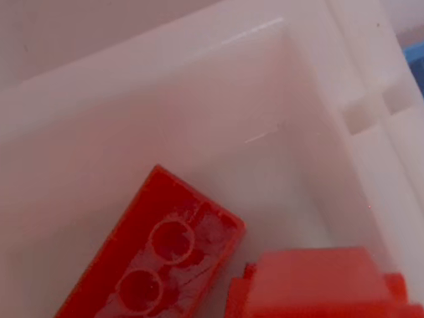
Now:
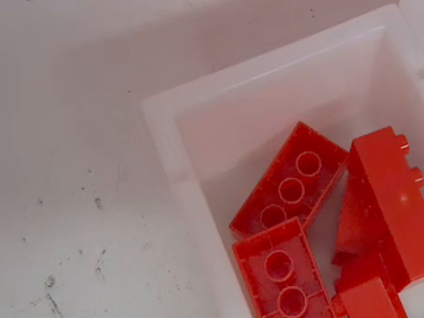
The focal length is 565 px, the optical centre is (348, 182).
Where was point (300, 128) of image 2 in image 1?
[157, 177]
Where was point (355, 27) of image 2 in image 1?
[226, 20]
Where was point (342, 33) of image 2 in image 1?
[198, 32]
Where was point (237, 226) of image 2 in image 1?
out of view
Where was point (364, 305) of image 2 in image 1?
out of view
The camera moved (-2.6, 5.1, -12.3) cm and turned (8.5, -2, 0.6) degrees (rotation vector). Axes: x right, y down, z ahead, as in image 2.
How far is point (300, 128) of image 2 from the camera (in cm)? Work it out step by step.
Match in image 1: (157, 177)
Lens distortion: small
With the camera's turn undone = (157, 177) rotated by (-8.5, 2, -0.6) degrees = (177, 263)
Shift in y = 263 - 128 = 135 px
Pixels from centre = 263 - 182 = 81 px
Depth = (focal length * move down - pixels from centre * move ahead) / shift = (565 * 5.1 - 81 * (-12.3)) / 135 = (2881.5 - (-996.3)) / 135 = 3877.8 / 135 = 28.7 cm
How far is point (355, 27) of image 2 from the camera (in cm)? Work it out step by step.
Match in image 1: (226, 20)
Lens distortion: small, but non-square pixels can throw off triangulation
Depth by eye ≈ 25.3 cm
